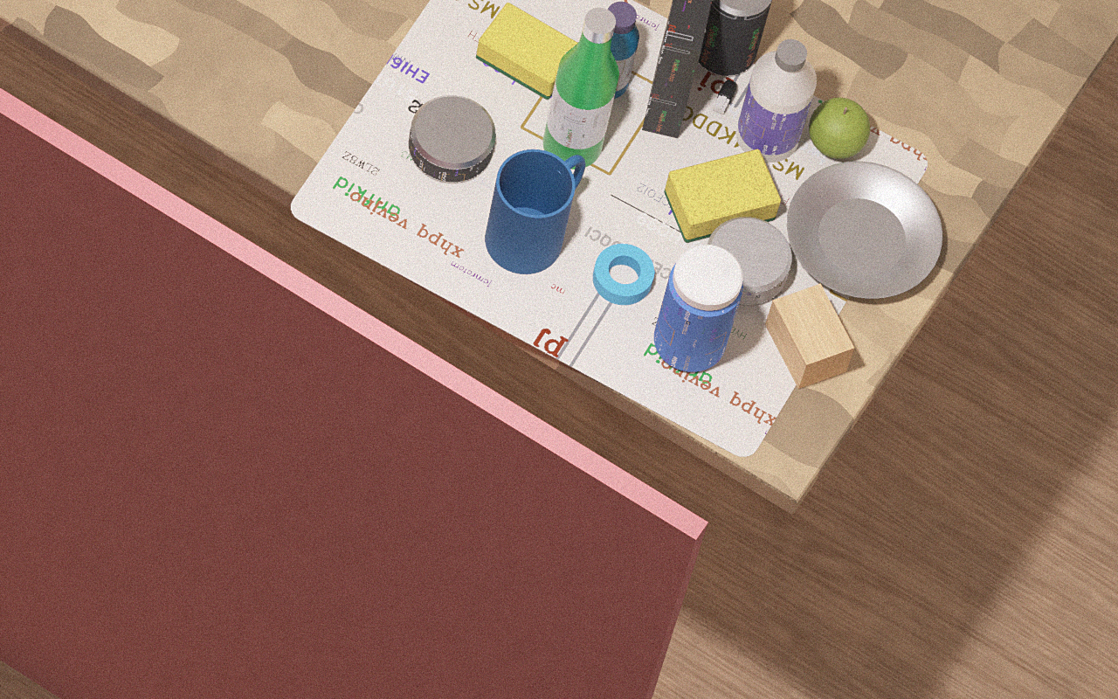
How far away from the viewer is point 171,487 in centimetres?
447.9

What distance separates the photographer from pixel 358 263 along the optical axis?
534.8 cm

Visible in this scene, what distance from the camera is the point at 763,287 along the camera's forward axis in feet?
15.207

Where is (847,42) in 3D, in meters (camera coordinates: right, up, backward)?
(0.295, 0.313, -4.822)

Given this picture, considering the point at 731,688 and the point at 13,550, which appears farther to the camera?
the point at 731,688

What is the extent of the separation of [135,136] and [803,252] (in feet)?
3.372

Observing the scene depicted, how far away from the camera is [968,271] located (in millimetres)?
5434

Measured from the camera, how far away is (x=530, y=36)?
4739 mm

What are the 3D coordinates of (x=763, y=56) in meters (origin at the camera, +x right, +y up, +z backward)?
(0.202, 0.289, -4.665)

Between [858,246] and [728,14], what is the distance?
0.869 ft

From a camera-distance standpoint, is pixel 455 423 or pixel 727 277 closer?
pixel 455 423

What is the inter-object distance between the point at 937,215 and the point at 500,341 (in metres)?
0.763

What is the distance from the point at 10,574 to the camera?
4.869m

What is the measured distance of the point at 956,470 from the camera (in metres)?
5.309

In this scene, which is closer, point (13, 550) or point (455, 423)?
point (455, 423)

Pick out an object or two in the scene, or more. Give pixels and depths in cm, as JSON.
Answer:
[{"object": "block", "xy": [809, 335], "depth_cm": 459.6}, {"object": "bottle", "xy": [776, 102], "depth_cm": 464.5}]

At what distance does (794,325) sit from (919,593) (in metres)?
0.717

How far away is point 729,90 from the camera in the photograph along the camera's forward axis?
4.761 meters
